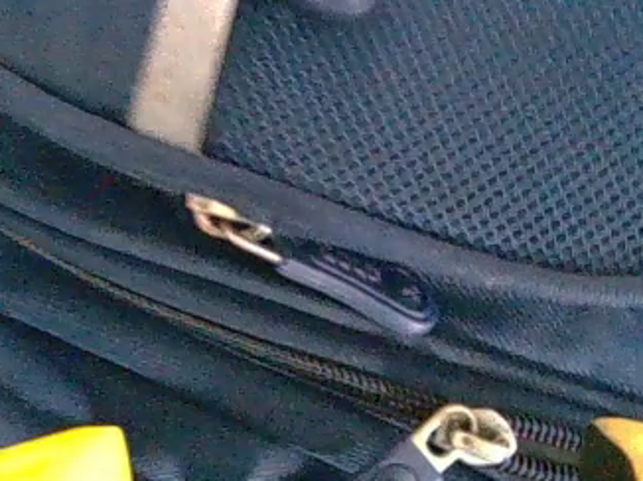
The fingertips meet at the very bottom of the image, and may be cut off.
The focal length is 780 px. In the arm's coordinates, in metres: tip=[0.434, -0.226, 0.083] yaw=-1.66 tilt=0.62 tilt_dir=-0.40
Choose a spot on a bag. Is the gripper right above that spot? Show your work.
Bag: at (515, 89)
Where the gripper would land: (305, 410)
Offset right in the picture: about 0.029 m
Offset up in the picture: about 0.051 m
Picture right, in the arm's axes = (cos(yaw), sin(yaw)) = (cos(-1.66), sin(-1.66)) = (-0.089, -0.996)
Picture up, in the arm's axes = (-sin(yaw), cos(yaw)) = (0.996, -0.089)
Move = offset right * picture right + offset up * picture up = 0.029 * (-0.089, -0.996) + 0.051 * (0.996, -0.089) = (0.048, -0.033) m
New position = tip + move = (0.434, -0.226) + (0.048, -0.033) = (0.482, -0.259) m
Distance to move = sqrt(0.048^2 + (-0.033)^2) = 0.058 m
Lined up (within 0.02 m)? 0.058 >= 0.02, so no
